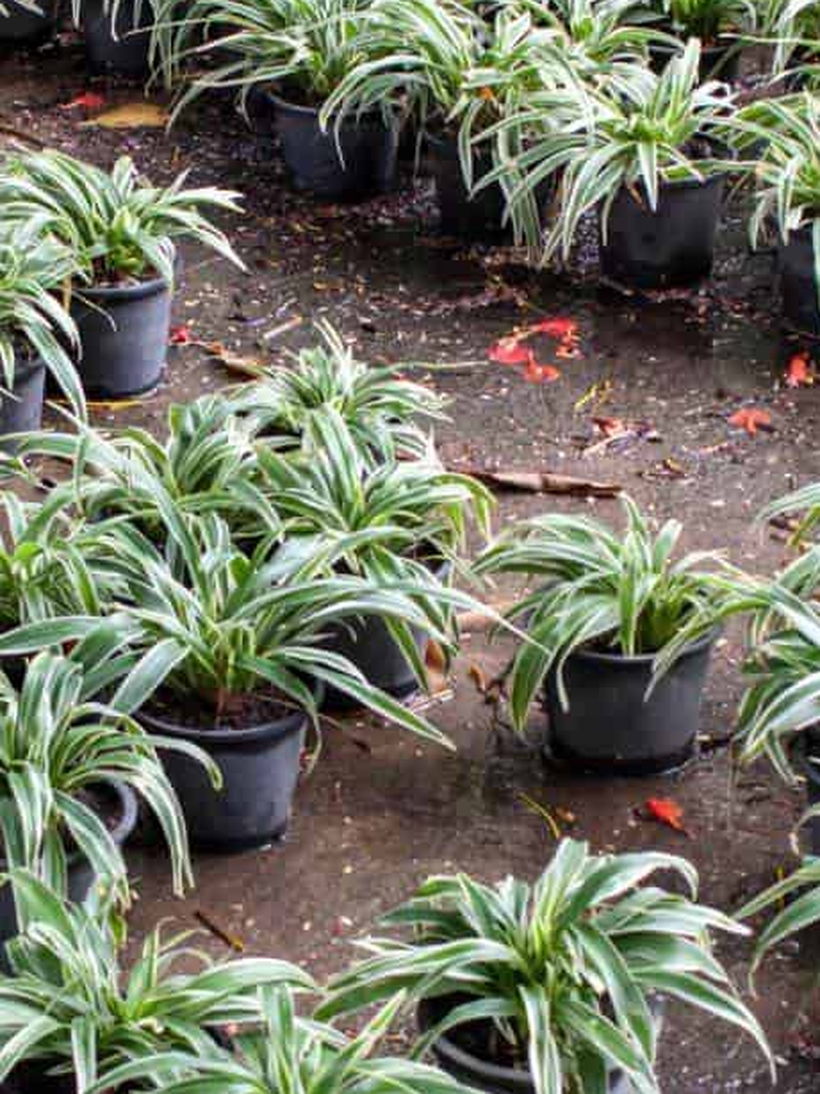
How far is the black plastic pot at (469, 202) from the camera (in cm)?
452.7
